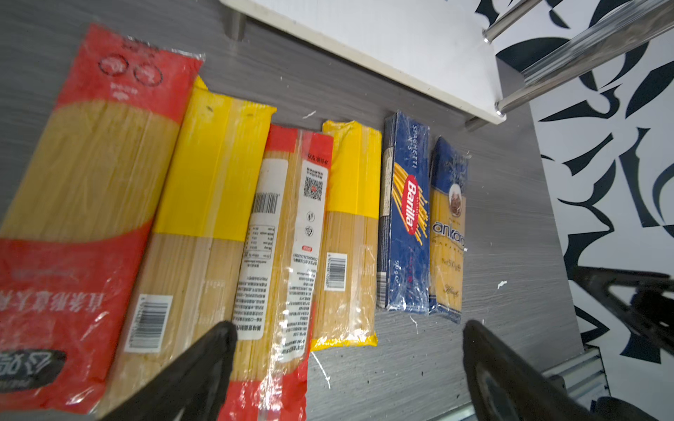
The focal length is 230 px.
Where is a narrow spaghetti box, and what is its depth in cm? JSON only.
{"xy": [403, 262], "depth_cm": 30.4}
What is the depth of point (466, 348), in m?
0.090
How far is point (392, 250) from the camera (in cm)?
30.0
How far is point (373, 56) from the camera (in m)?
0.309
